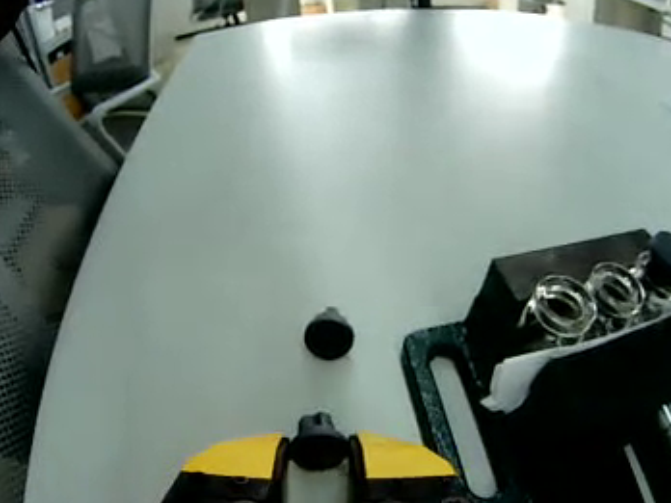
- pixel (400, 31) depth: 20 in
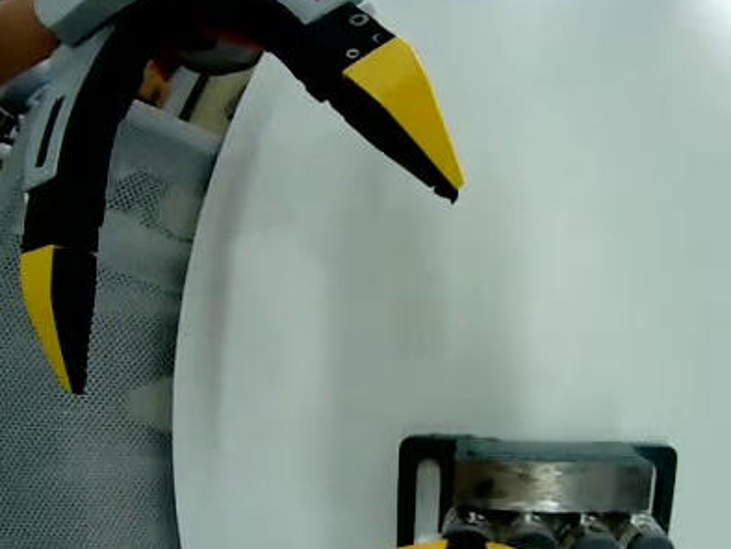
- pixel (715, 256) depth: 6 in
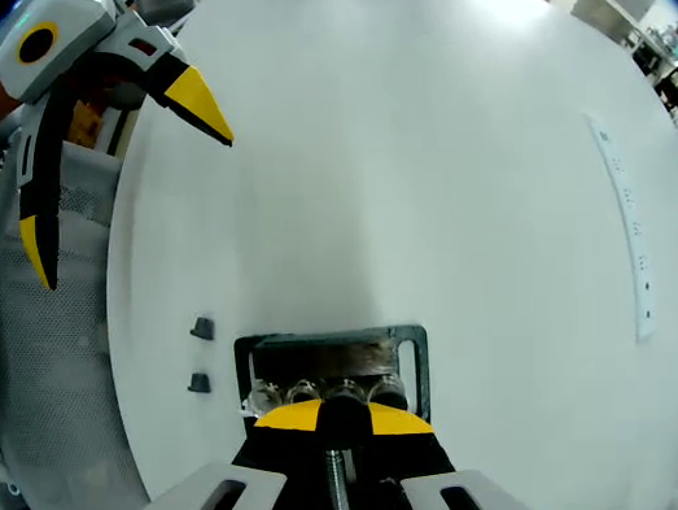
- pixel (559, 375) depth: 6 in
